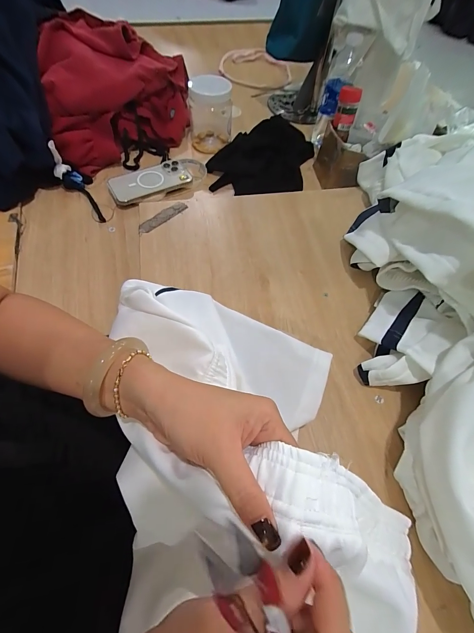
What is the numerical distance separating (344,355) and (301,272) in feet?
0.49

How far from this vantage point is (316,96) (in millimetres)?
754

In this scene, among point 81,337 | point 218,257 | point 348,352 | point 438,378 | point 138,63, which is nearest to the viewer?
point 81,337

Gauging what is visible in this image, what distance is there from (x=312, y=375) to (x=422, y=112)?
0.53 meters

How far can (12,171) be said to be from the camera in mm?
497

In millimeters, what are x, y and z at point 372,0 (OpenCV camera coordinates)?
(245, -568, 528)

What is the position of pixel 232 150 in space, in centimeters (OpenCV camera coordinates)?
(-1.1, -36.8, 65.2)

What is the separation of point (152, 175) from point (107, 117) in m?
0.14

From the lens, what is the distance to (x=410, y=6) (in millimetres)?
524

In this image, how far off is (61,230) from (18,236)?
70 millimetres

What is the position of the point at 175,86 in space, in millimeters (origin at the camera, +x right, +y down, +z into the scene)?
(-136, -511, 652)

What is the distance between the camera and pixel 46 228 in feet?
1.81

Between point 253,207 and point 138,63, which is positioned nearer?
point 253,207

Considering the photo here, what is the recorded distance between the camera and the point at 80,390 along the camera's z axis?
0.25 metres

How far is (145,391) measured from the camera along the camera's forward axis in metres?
0.21

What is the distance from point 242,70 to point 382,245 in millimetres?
936

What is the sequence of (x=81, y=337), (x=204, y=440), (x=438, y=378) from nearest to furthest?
(x=204, y=440), (x=81, y=337), (x=438, y=378)

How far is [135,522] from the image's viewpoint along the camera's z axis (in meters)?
0.25

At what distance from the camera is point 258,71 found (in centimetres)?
97.2

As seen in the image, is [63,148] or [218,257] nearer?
[218,257]

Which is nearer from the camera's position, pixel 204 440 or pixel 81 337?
pixel 204 440

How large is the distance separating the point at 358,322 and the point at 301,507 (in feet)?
1.03

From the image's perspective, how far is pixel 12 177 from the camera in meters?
0.51
